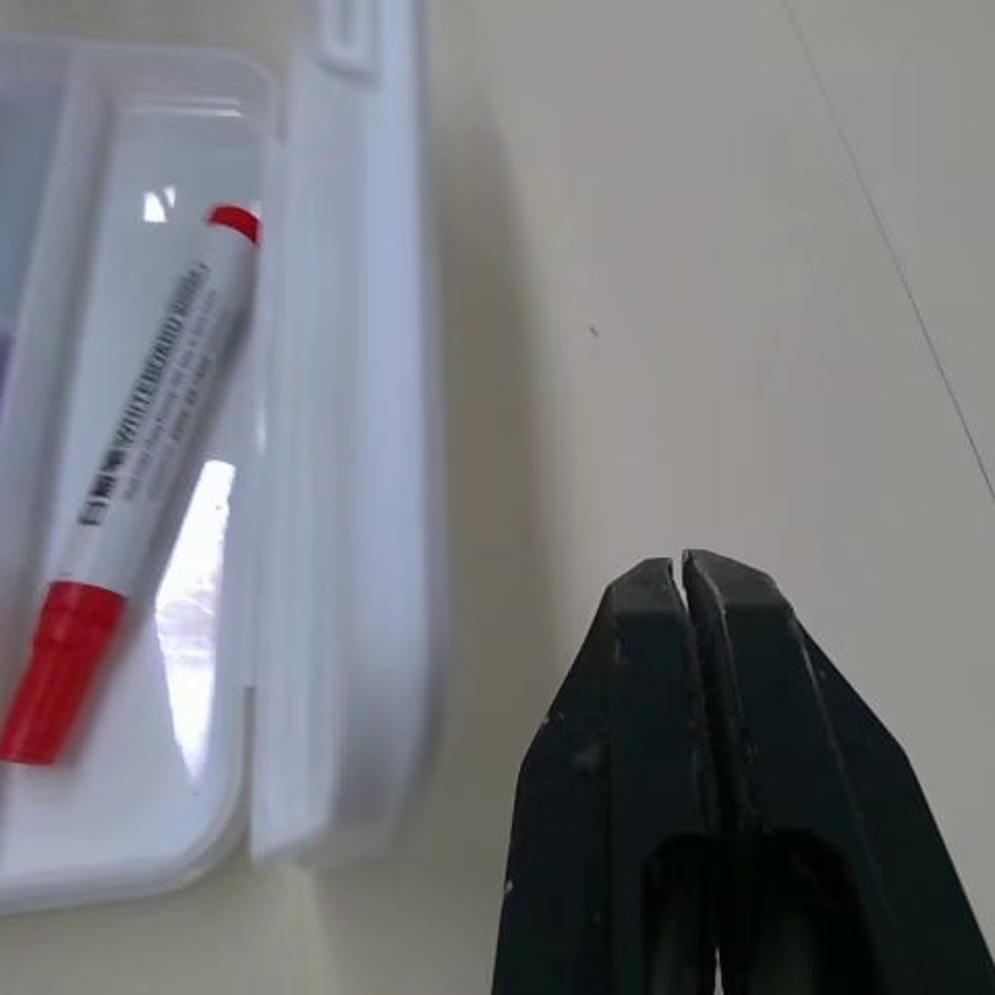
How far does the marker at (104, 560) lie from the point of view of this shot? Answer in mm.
The marker at (104, 560) sits about 156 millimeters away.

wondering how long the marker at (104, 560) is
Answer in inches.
I'd say 5.0 inches.

